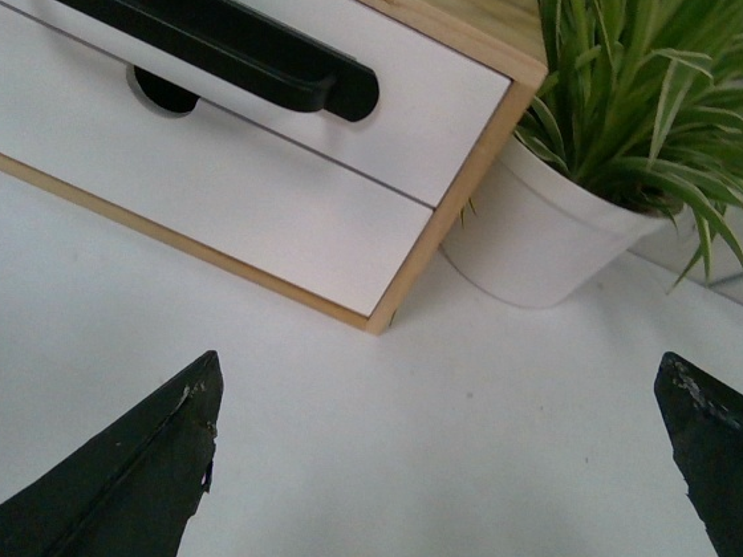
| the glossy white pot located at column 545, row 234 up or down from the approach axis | Down |
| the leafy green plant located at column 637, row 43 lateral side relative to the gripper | Right |
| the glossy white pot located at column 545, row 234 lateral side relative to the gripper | Right |
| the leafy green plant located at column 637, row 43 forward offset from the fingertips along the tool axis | 26.7 cm |
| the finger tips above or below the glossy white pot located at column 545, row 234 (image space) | Below |
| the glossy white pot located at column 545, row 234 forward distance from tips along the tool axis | 26.4 cm |
